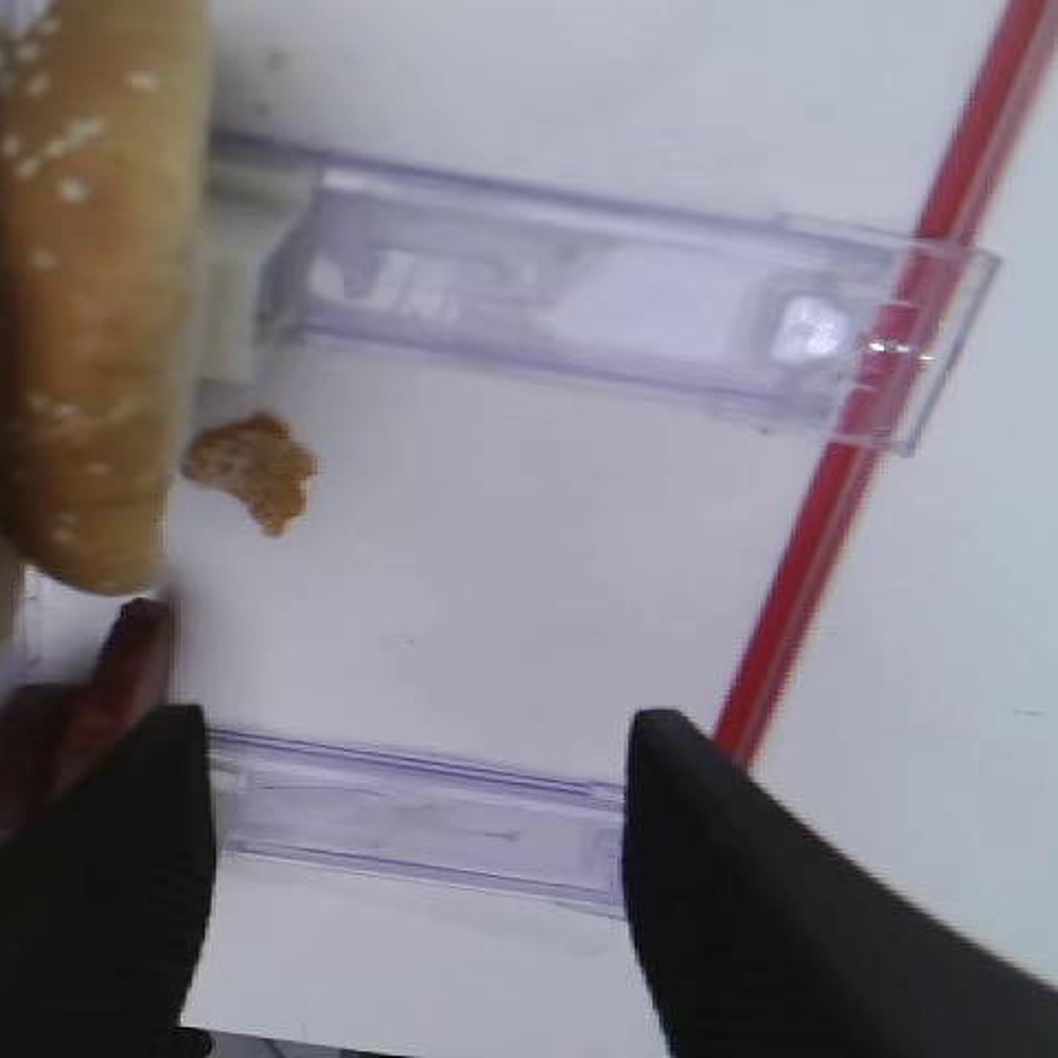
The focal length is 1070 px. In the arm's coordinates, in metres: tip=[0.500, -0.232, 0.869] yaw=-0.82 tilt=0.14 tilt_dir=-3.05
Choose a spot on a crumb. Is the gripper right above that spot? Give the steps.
Crumb: at (250, 461)
Where the gripper would land: (462, 422)
Gap right in the picture ≈ -0.041 m
Gap up in the picture ≈ -0.009 m
Picture right, in the arm's axes = (cos(yaw), sin(yaw)) = (cos(-0.82), sin(-0.82)) = (0.682, -0.731)
Picture up, in the arm's axes = (-sin(yaw), cos(yaw)) = (0.731, 0.682)
Move = gap right · picture right + gap up · picture up = -0.041 · (0.682, -0.731) + (-0.009) · (0.731, 0.682) = (-0.035, 0.024) m
Goal = tip + move = (0.500, -0.232) + (-0.035, 0.024) = (0.465, -0.208) m
Length of the move = √((-0.035)² + 0.024²) = 0.042 m
Lined up (within 0.02 m)? 0.042 ≥ 0.02, so no
